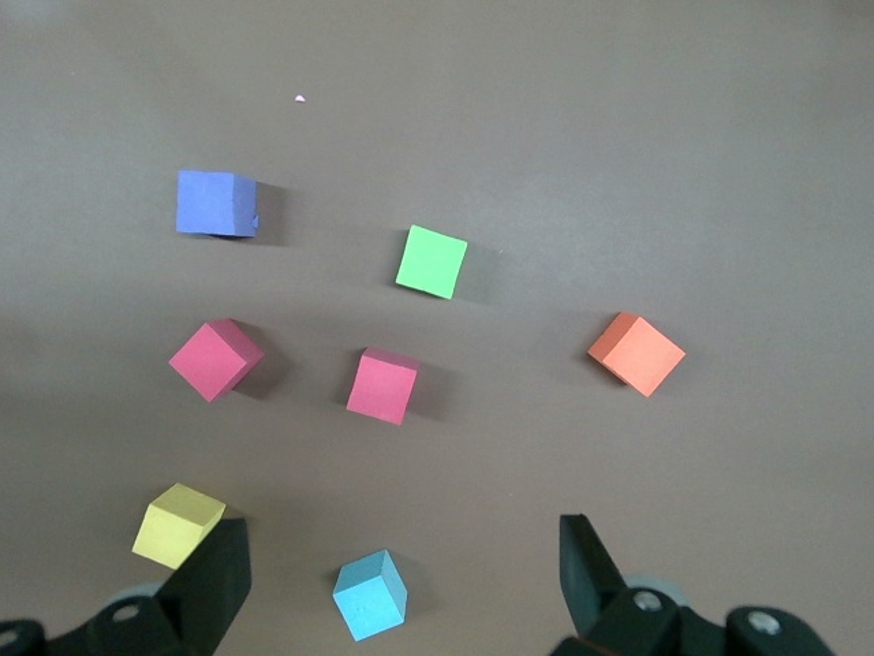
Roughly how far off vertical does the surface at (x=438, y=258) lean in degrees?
Roughly 88°

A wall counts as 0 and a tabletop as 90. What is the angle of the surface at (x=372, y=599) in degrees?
Roughly 88°

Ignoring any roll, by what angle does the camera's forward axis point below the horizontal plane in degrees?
Roughly 83°

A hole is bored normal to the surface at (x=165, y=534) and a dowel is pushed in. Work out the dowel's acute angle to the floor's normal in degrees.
Roughly 2°

